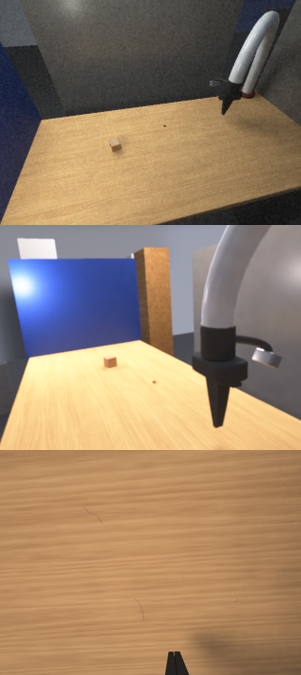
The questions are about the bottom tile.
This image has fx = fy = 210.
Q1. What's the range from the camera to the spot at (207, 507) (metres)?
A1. 0.107 m.

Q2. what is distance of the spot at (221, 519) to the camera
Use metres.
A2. 0.110 m.

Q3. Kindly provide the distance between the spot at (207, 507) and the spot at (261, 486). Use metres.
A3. 0.027 m.

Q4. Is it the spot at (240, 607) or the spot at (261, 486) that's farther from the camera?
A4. The spot at (240, 607).

